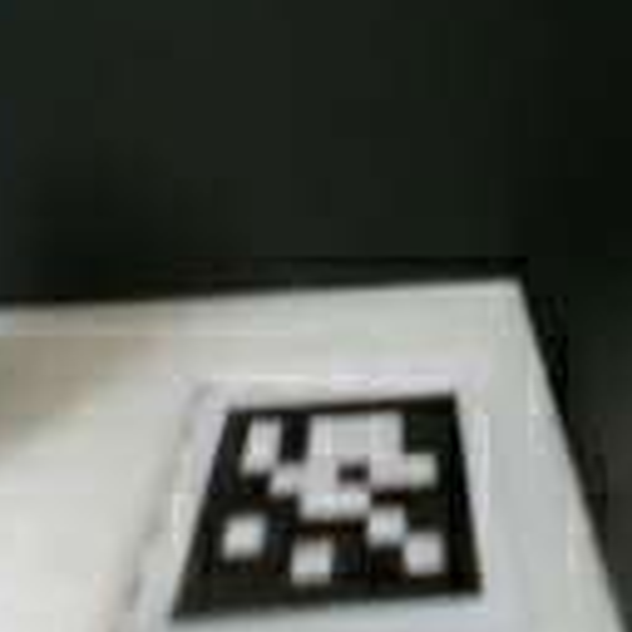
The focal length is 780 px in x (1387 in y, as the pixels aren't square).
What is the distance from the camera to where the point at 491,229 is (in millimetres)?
83

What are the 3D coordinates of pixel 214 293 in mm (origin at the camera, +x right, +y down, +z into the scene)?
(-11, -1, 88)

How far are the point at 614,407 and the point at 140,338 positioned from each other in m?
0.05

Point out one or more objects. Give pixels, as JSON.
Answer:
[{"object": "tray", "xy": [56, 476]}]

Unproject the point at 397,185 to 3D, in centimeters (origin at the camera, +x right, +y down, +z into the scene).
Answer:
(0.9, -0.8, 8.3)

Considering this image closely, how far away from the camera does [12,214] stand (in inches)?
3.45

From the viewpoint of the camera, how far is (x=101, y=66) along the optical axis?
8.3cm

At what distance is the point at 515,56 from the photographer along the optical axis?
0.08 m

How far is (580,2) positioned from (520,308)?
19mm

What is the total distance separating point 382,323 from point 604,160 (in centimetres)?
2.6

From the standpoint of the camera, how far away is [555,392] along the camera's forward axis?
8.6 cm

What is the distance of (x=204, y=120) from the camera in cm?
8.4

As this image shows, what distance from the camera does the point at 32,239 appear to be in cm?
8.8

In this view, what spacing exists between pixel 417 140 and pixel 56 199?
0.125 ft

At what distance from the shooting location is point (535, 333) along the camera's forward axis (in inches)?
3.34
